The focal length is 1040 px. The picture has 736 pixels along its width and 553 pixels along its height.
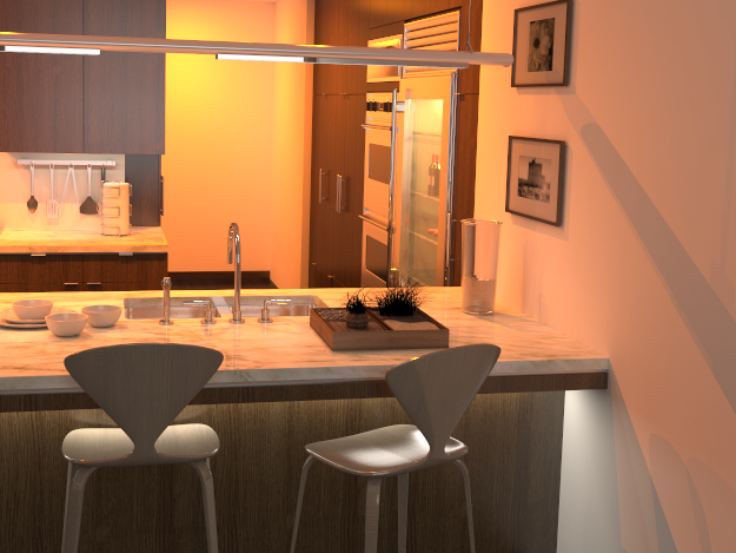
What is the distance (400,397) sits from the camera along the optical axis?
9.27 feet

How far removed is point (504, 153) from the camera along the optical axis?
417 cm

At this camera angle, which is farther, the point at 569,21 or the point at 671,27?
the point at 569,21

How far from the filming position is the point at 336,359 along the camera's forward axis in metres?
3.21

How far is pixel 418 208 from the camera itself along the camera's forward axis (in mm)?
5459

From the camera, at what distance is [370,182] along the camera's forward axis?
21.0 ft

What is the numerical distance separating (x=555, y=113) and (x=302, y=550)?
1.74 meters

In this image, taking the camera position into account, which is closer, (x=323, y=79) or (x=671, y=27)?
(x=671, y=27)

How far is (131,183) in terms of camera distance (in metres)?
6.22

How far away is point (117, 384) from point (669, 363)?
154 centimetres

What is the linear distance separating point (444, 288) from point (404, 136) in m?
1.39

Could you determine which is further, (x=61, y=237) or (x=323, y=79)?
(x=323, y=79)

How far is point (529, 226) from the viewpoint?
3.94 m

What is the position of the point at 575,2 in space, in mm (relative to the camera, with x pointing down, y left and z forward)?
(-930, -705, 3523)

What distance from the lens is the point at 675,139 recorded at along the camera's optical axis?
115 inches

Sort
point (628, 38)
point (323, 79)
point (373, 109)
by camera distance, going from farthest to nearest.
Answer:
1. point (323, 79)
2. point (373, 109)
3. point (628, 38)

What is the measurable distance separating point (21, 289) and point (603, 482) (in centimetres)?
331

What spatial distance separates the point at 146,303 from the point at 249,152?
5.80 metres

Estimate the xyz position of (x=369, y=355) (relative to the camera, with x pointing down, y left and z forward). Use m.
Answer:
(0.24, 0.00, 3.27)

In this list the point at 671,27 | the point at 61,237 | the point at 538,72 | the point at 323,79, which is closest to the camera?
the point at 671,27

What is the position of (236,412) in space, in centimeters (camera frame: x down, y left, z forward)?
(44, 43, 339)

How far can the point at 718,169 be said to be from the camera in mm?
2724

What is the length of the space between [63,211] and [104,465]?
3.40 metres
